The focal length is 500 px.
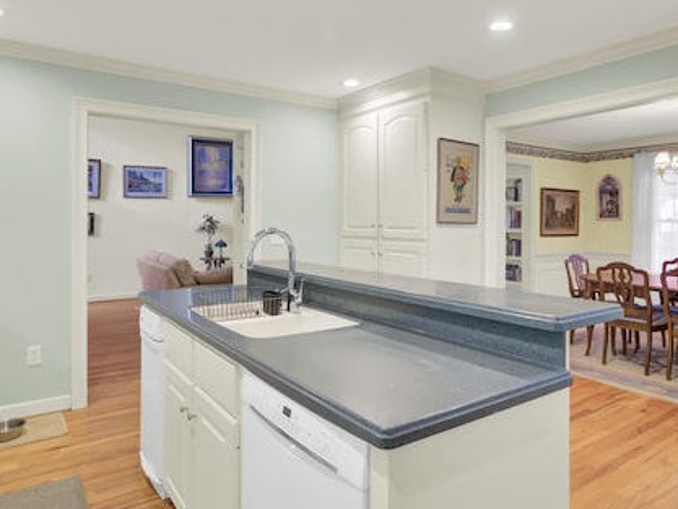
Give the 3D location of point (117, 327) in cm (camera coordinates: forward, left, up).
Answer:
(584, 256, -84)

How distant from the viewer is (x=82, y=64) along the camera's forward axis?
3.35 metres

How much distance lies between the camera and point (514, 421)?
123 cm

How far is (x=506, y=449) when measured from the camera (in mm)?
1215

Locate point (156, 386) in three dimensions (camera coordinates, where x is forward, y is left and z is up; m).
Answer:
(2.29, 0.82, -0.59)

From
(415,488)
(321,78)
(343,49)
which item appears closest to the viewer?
(415,488)

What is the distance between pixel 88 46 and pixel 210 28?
35.6 inches

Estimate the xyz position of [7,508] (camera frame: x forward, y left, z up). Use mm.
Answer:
(2276, 1467, -1118)

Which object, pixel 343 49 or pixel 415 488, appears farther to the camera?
pixel 343 49

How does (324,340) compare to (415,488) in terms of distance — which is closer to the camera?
(415,488)

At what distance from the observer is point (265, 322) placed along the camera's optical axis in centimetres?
208

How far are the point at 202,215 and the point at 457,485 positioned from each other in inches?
312

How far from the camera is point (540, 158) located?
6.76m

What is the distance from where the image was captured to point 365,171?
434 centimetres

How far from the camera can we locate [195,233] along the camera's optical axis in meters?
8.47

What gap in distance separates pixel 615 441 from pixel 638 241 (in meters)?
4.52

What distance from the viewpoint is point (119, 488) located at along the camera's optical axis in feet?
8.02

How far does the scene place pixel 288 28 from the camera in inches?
114

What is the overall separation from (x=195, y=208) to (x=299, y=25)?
6.07 meters

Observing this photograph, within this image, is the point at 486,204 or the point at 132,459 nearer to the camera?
the point at 132,459

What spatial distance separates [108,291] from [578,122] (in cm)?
696

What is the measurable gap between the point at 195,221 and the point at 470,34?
21.0 feet

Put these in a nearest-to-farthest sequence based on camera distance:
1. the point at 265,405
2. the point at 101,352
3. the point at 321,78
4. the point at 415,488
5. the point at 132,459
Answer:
the point at 415,488 → the point at 265,405 → the point at 132,459 → the point at 321,78 → the point at 101,352
